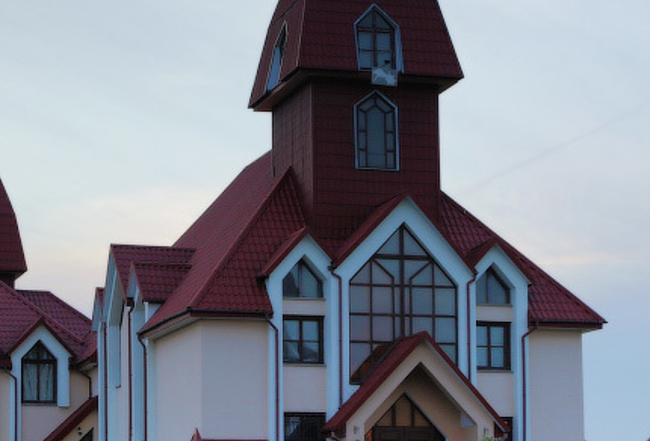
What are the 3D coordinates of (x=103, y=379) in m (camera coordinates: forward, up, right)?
(44.26, -4.64, -6.45)

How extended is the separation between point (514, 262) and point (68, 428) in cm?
1554

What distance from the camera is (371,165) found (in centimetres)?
3827

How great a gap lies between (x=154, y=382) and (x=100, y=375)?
18.2 ft

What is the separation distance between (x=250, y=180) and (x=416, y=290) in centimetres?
870

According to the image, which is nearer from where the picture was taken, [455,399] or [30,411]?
[455,399]

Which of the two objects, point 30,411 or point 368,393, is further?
point 30,411

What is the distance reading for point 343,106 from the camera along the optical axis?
3819cm

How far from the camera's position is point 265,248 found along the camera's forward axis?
121 feet

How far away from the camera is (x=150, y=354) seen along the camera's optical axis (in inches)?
1561

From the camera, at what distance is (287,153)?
130ft

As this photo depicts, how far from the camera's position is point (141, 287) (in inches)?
1560

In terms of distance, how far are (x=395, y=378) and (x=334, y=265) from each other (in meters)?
3.18

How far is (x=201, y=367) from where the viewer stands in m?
35.4

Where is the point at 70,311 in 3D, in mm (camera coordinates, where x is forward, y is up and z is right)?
(52147, -3138, -8739)

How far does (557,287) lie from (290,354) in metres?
7.95

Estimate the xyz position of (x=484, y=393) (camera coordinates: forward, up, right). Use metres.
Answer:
(37.68, -4.27, 3.93)

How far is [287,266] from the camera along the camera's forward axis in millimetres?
36009

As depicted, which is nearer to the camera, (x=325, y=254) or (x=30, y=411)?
(x=325, y=254)

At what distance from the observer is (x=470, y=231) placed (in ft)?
130

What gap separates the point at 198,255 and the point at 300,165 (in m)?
4.65
